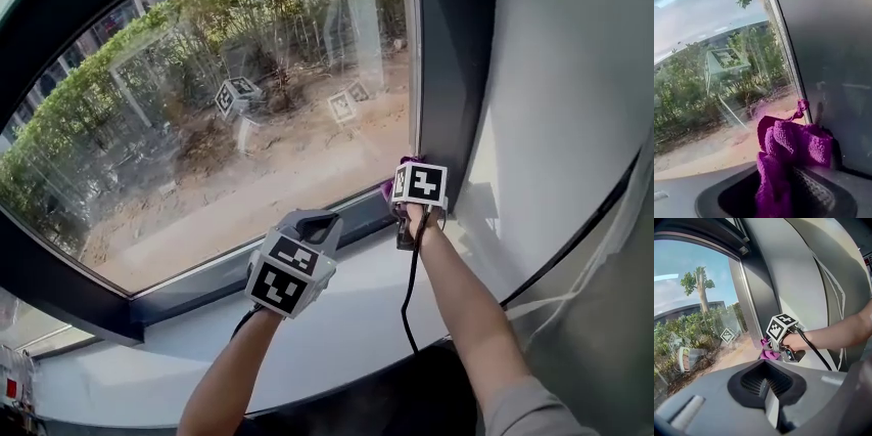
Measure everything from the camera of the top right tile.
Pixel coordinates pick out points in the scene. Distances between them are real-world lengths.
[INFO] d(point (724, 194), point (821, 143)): 0.083 m.
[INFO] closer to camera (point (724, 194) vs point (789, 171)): Point (724, 194).
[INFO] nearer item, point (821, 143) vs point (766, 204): Point (766, 204).
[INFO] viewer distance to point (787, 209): 0.075 m.
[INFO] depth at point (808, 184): 0.076 m.
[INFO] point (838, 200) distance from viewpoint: 0.046 m.
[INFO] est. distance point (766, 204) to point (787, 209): 0.019 m.
